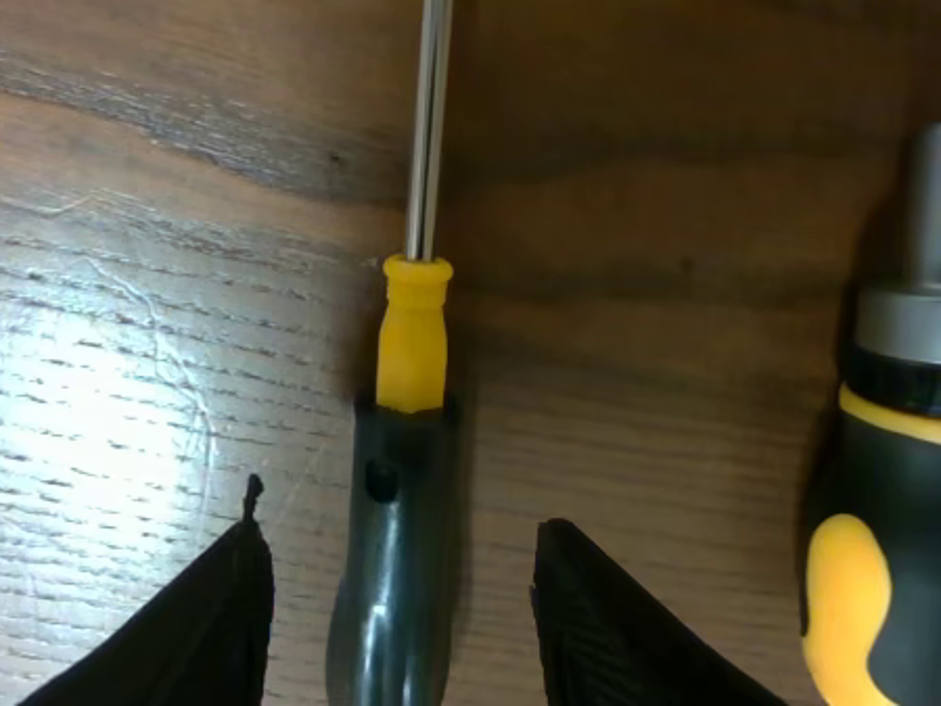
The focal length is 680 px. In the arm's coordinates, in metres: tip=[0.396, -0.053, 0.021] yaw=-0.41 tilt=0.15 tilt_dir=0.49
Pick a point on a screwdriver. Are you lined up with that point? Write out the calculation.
Screwdriver: at (910, 587)
Going straight down, the gripper lands at: (390, 513)
Offset right in the image ≈ 0.084 m
Offset up in the image ≈ -0.012 m
Image right, in the arm's axes = (cos(yaw), sin(yaw)) = (cos(-0.41), sin(-0.41)) = (0.917, -0.399)
Image up, in the arm's axes = (-sin(yaw), cos(yaw)) = (0.399, 0.917)
Move = offset right × image right + offset up × image up = 0.084 × (0.917, -0.399) + (-0.012) × (0.399, 0.917) = (0.072, -0.045) m
Target = tip + move = (0.396, -0.053) + (0.072, -0.045) = (0.468, -0.098) m
Distance to move = √(0.072² + (-0.045)²) = 0.085 m
Lined up (within 0.02 m)? 0.085 ≥ 0.02, so no
